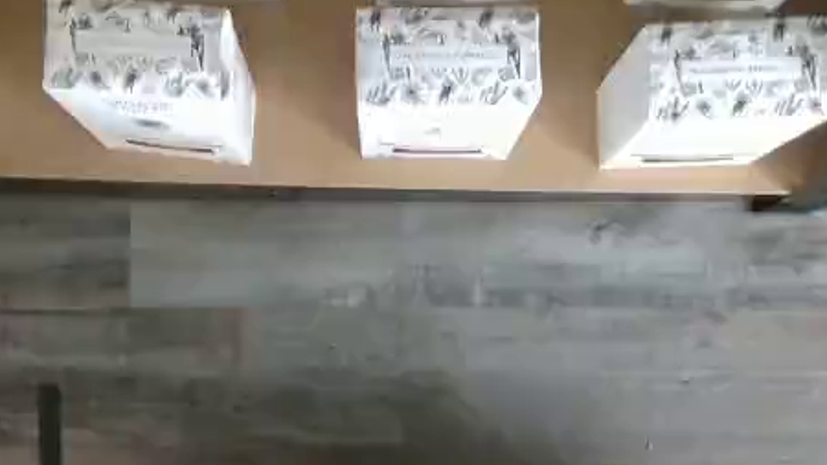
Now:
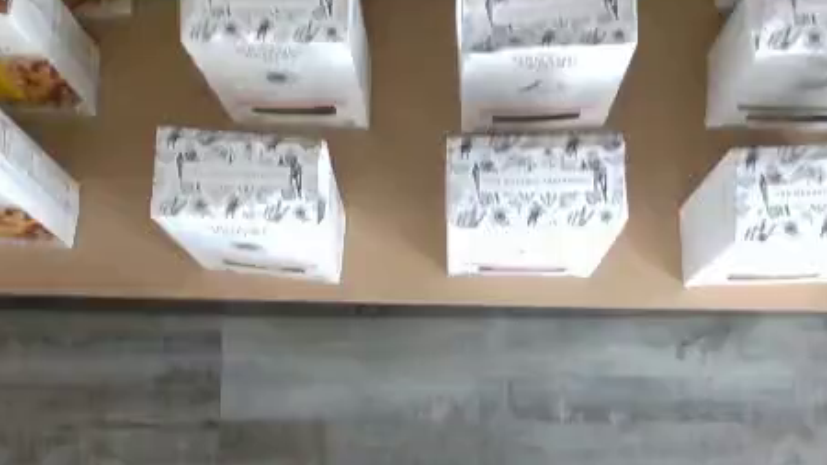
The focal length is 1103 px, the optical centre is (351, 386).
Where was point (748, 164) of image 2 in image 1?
[663, 40]
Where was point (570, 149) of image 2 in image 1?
[483, 22]
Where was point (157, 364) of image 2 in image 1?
[62, 249]
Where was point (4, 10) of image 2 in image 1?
out of view
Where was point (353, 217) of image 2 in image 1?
[264, 95]
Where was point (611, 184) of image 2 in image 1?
[524, 60]
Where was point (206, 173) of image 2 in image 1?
[101, 43]
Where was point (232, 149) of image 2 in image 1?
[129, 18]
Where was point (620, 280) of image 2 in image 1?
[535, 162]
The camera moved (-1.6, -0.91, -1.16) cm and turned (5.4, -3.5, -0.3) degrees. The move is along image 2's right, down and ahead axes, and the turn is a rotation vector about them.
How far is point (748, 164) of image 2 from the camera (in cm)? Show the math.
In image 1: (663, 40)
Lens distortion: small
Without the rotation = (663, 40) rotated by (-5.4, 3.5, 0.3) degrees = (730, 148)
Disparity in x = 730 − 748 = -18 px
Pixels from centre = 730 − 351 = 379 px
Depth = (focal length × move right − pixels from centre × move ahead) / disparity = (1103 × (-1.6) − 379 × (-1.16)) / (-18) = (-1764.8 − (-439.64)) / (-18) = -1325.16 / (-18) = 73.6 cm
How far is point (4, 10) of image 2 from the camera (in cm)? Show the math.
In image 1: out of view, so can't triangulate
Depth by eye ≈ 80.0 cm
